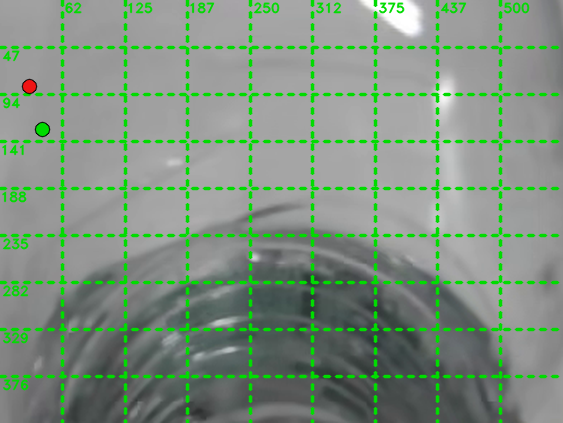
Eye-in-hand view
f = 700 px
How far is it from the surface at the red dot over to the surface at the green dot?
0.016 m
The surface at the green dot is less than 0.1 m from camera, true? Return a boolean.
false
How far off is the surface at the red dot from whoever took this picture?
0.245 m
